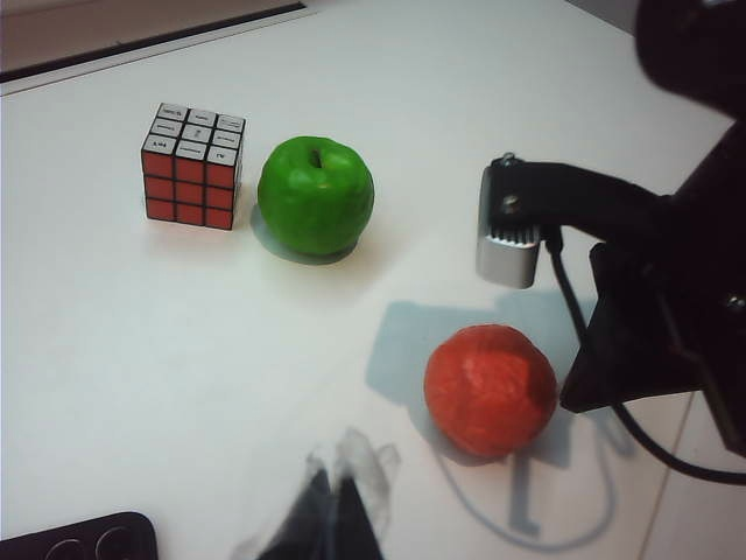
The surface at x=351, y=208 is 0.053m above the table.
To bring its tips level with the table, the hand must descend 0.185m.
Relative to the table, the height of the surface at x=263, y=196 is 0.042m.
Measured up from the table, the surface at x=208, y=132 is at 0.057m.
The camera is 0.281m above the table.
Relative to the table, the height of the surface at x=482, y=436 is 0.042m.
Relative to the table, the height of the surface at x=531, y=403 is 0.063m.
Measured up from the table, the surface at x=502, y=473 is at 0.000m.
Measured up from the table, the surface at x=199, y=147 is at 0.057m.
